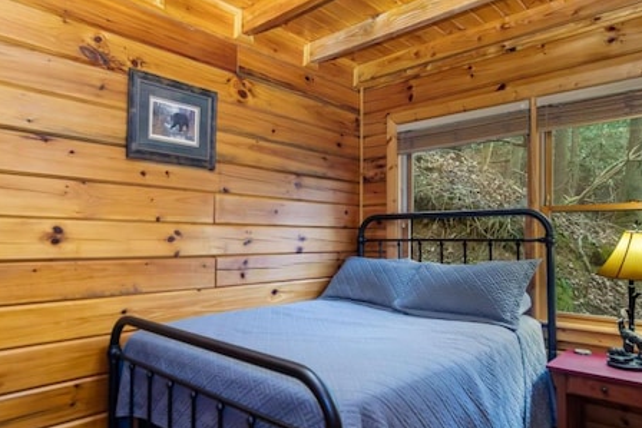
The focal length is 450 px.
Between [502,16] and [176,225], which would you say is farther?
[502,16]

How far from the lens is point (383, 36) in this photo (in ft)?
8.84

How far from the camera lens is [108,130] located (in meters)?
2.03

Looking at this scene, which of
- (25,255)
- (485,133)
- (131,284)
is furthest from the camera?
(485,133)

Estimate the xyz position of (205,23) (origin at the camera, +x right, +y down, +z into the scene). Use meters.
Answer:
(-0.63, -1.03, 2.49)

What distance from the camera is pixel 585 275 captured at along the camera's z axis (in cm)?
262

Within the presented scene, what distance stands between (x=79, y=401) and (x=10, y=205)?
2.87 feet

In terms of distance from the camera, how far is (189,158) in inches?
92.2

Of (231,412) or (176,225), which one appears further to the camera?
(176,225)

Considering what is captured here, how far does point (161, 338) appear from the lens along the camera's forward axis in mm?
1740

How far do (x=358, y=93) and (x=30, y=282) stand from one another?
2.60 meters

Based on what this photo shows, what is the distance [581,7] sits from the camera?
8.44 feet

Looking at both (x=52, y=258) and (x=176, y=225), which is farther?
(x=176, y=225)

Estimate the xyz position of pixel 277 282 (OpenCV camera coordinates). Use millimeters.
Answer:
(-278, 432, 2812)

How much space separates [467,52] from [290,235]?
1.61m

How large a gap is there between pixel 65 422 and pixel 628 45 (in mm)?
3242

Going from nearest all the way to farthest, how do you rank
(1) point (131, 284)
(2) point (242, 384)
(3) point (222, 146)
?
(2) point (242, 384)
(1) point (131, 284)
(3) point (222, 146)

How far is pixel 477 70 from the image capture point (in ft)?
9.84

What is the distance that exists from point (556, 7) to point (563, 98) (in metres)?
0.49

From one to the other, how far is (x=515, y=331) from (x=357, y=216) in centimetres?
155

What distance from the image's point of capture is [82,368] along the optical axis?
6.18ft

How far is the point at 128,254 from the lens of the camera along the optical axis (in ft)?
6.75

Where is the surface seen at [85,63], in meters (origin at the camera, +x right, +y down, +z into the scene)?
(-1.03, -0.66, 1.97)
